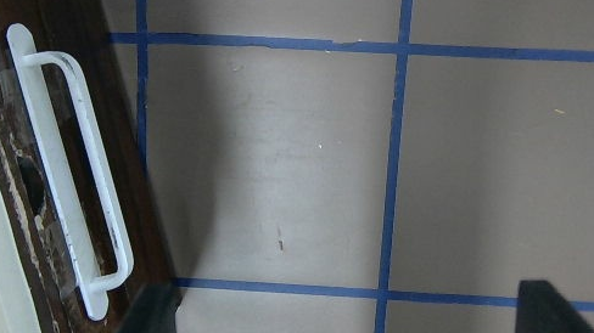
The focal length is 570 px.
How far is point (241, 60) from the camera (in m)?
0.516
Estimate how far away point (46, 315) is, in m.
0.344
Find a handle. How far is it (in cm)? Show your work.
Position in the image: (93, 284)
Edge pixels: (44, 52), (111, 288)
Apparent span = √((111 − 44)² + (288 − 52)²) = 245 px
Physical span ≈ 16.3 cm
Distance from the camera = focal length × physical span / apparent span = 570 × 16.3 / 245 = 37.9 cm
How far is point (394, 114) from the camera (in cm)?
52.0
